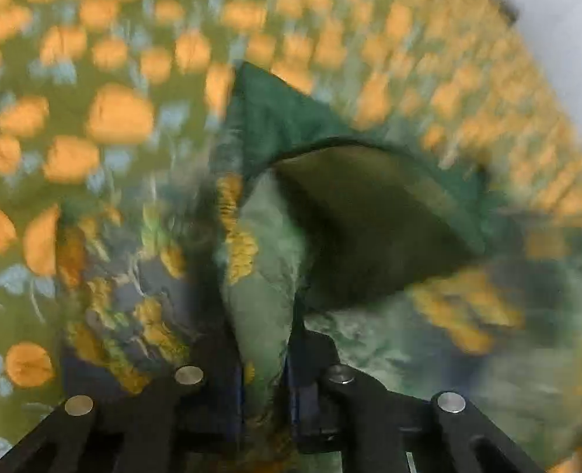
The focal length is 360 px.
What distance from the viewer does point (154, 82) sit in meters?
0.242

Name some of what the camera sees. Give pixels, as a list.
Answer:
- garment [469,316]

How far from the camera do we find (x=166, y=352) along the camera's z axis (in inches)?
7.31

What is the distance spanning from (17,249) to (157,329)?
96 millimetres

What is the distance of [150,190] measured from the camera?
0.703 feet

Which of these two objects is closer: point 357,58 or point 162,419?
point 162,419

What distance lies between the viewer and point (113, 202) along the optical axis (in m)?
0.201

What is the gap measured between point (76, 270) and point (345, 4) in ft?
1.533

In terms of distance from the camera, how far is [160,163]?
0.735ft

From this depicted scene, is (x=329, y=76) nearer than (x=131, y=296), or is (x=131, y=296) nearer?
(x=131, y=296)

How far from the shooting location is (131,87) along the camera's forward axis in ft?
0.761

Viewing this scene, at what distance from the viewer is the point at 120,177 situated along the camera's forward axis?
208 millimetres

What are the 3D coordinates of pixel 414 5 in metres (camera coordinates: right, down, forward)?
(0.240, -0.420, 0.541)

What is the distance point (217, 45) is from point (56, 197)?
19.7cm

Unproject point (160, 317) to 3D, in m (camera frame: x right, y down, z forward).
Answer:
(-0.073, 0.047, 0.192)

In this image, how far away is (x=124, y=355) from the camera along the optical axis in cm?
17.5

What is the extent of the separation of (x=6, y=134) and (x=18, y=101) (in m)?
0.029
